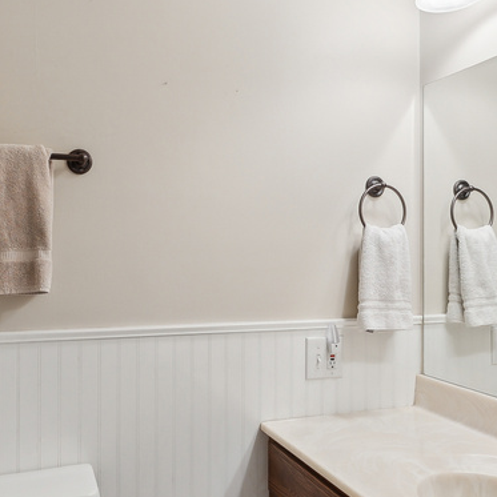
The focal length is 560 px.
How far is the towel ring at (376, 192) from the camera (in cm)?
170.5
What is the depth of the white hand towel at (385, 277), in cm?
163.4
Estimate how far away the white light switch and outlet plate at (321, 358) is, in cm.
166.1
